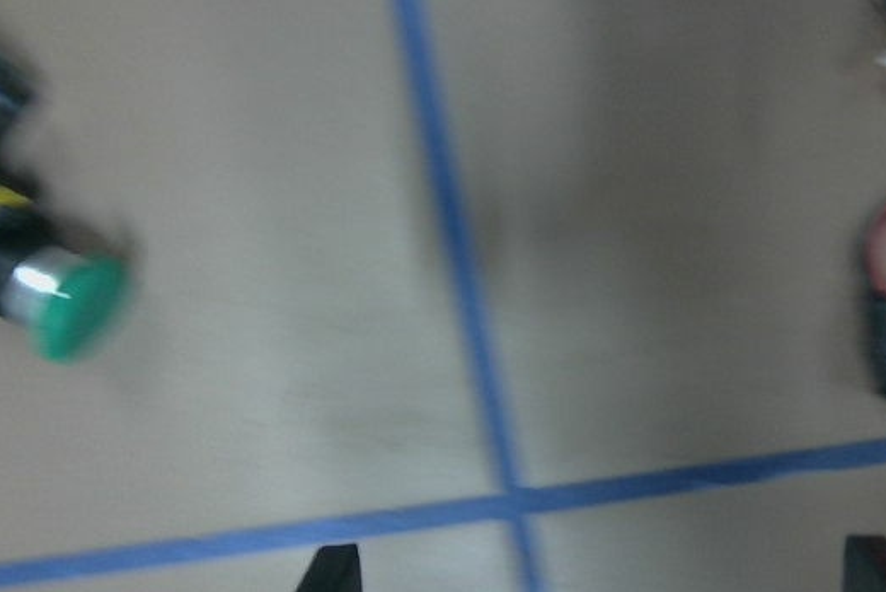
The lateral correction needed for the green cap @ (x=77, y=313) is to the left.
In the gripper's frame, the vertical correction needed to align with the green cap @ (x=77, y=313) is 0.034 metres up.
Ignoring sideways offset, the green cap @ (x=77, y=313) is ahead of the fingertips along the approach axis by 0.100 metres.
